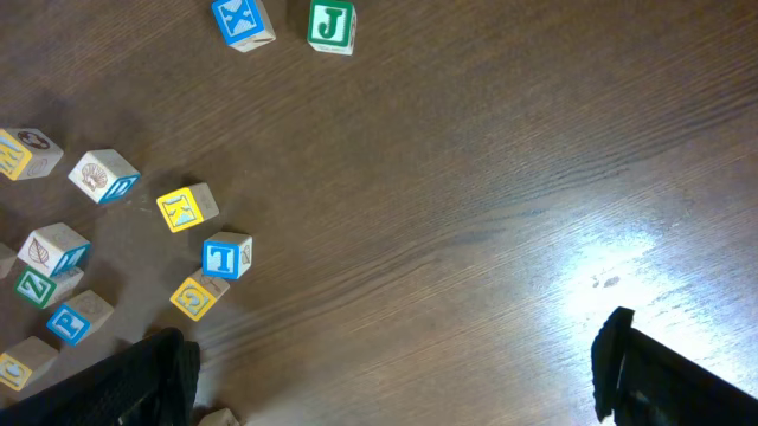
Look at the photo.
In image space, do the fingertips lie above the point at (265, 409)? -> yes
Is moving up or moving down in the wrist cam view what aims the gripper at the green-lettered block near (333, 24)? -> up
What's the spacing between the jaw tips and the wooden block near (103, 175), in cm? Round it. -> 31 cm
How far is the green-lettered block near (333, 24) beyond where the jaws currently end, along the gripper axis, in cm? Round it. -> 23 cm
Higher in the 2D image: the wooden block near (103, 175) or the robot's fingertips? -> the wooden block near (103, 175)
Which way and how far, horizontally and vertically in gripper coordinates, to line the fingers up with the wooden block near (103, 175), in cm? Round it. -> 22 cm left and 3 cm down
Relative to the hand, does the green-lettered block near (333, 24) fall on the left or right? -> left
